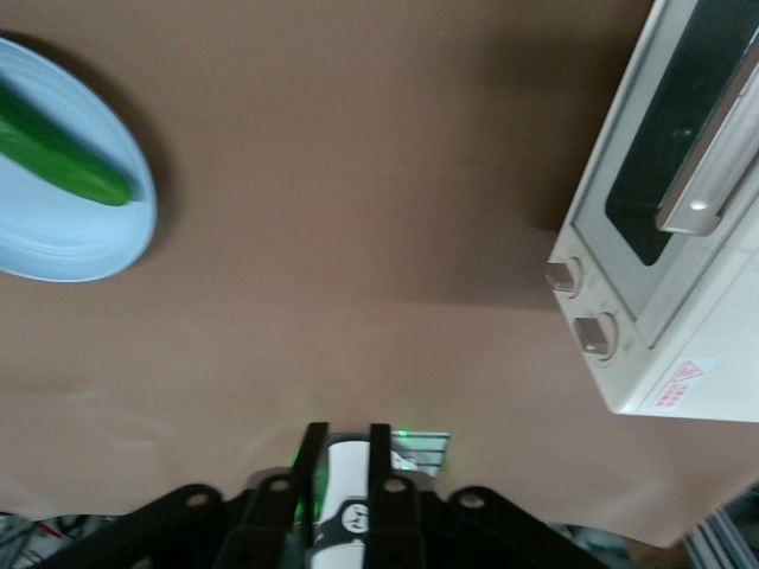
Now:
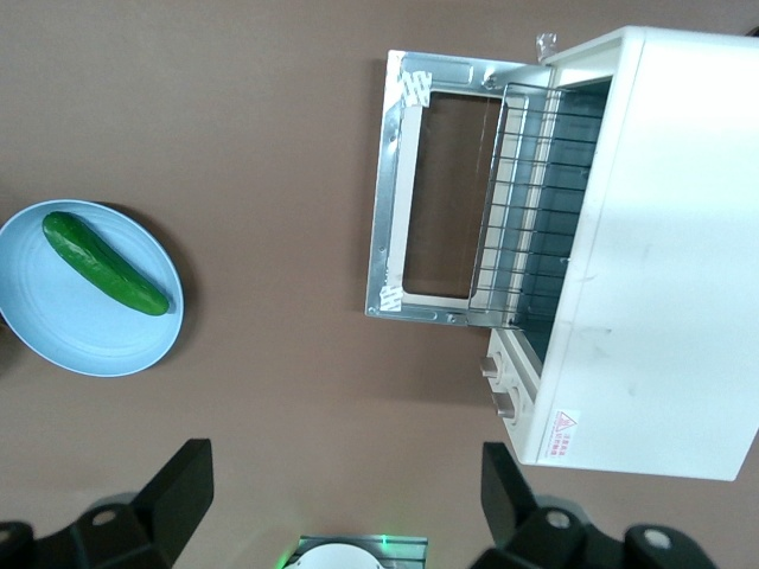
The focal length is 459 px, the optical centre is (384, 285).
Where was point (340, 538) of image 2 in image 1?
[359, 435]
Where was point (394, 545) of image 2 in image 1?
[414, 439]
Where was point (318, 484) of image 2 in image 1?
[334, 387]
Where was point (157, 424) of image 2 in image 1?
[141, 330]
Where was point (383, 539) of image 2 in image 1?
[403, 434]
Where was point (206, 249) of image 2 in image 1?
[176, 110]
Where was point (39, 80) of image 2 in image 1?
out of view
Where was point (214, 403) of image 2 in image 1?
[207, 307]
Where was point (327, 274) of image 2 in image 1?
[349, 148]
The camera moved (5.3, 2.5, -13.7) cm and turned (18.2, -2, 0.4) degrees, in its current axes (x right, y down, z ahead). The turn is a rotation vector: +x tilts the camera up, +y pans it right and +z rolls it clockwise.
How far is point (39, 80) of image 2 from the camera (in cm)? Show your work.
Same point in image 1: out of view, so can't triangulate
Depth ≈ 48.3 cm
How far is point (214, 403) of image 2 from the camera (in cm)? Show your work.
Same point in image 1: (207, 307)
Lens distortion: small
Corrected for the turn = (207, 307) rotated by (-18.2, 2, -0.4) degrees = (214, 461)
Parallax in y = 461 − 403 = 58 px
Pixels from centre = 461 − 285 = 176 px
Depth = (focal length × move down − pixels from centre × move ahead) ÷ parallax = (459 × 2.5 − 176 × (-13.7)) ÷ 58 = (1147.5 − (-2411.2)) ÷ 58 = 3558.7 ÷ 58 = 61.4 cm
